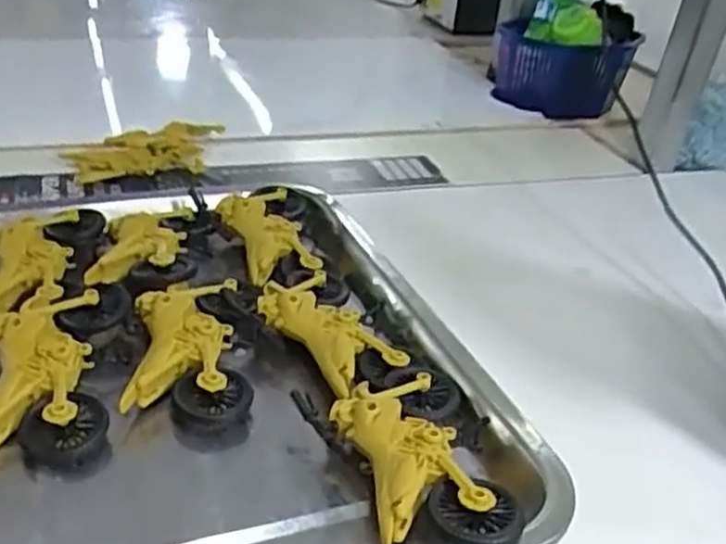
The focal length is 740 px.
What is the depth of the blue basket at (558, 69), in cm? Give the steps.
Opposite edges: (494, 61), (624, 78)
Actual size ≈ 14.2 cm
Size in pixels = sqrt((624 - 494)^2 + (78 - 61)^2) = 131 px
Distance from the camera = focal length * actual size / size in pixels = 740 * 14.2 / 131 = 80.2 cm
